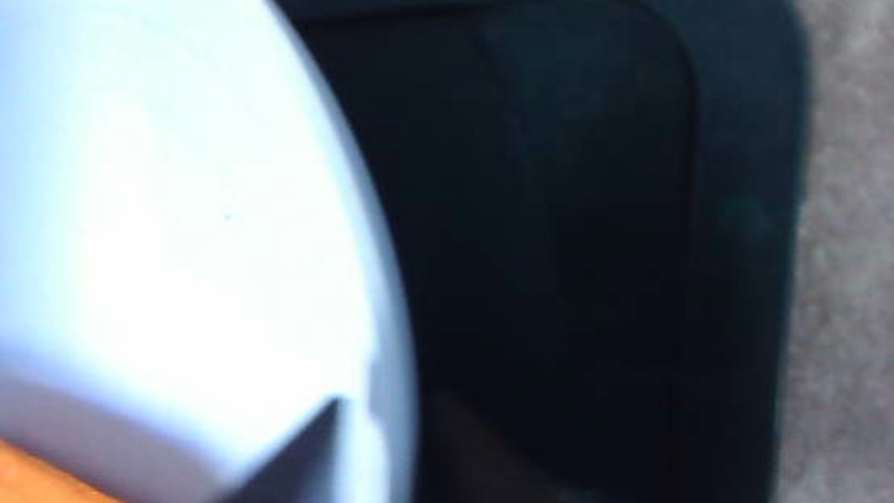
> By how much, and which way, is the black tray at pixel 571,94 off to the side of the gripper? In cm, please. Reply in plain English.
Best guess: 2.6 cm to the right.
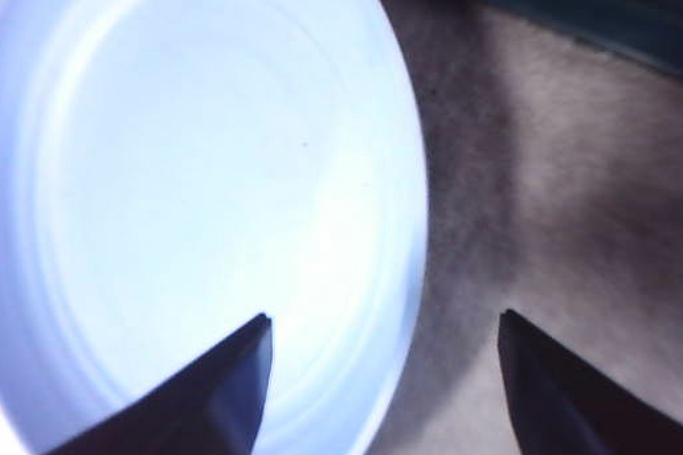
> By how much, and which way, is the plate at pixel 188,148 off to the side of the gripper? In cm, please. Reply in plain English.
Best guess: 6.3 cm to the left.
